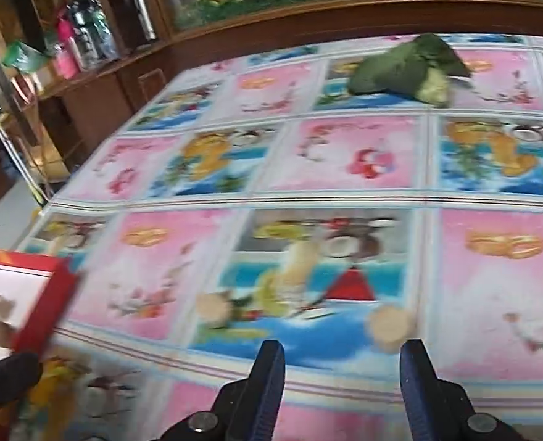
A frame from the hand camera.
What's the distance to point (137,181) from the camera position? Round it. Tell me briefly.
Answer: Estimated at 42 centimeters.
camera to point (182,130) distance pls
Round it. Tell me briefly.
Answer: About 49 centimeters.
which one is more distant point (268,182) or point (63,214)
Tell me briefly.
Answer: Point (63,214) is more distant.
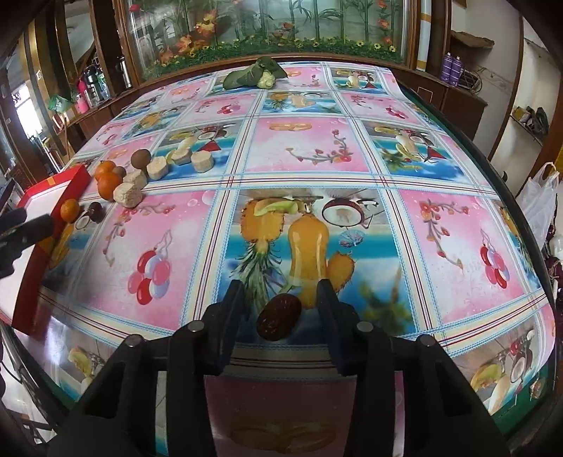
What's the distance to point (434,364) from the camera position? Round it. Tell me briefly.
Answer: Estimated at 5 centimeters.
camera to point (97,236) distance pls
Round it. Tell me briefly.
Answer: About 17 centimeters.
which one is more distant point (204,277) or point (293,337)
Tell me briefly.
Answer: Point (204,277) is more distant.
